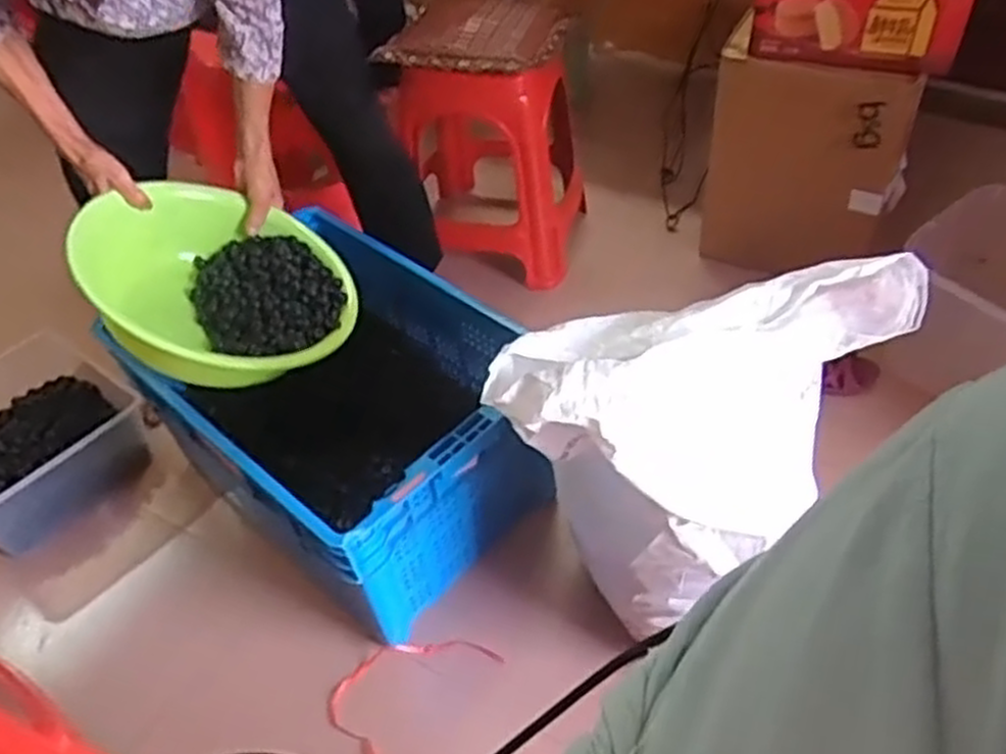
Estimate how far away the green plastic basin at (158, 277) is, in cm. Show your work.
Opposite edges: (67, 230), (348, 339)
Actual span ≈ 40.9 cm
Span in pixels = sqrt((348 - 67)^2 + (339 - 230)^2) = 301 px
Focal length ≈ 820 px
Distance = focal length * actual span / span in pixels = 820 * 40.9 / 301 = 111.4 cm
